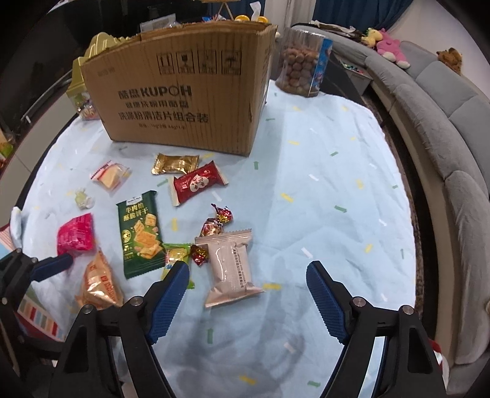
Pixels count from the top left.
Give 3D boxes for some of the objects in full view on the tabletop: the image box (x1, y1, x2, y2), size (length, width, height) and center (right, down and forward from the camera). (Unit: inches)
beige snack packet: [195, 229, 264, 308]; [2.3, 1.9, 1.0]; [-0.5, 2.3, 6.0] in
red snack packet: [170, 161, 228, 206]; [2.4, 1.1, 0.7]; [-2.1, -0.7, 7.9] in

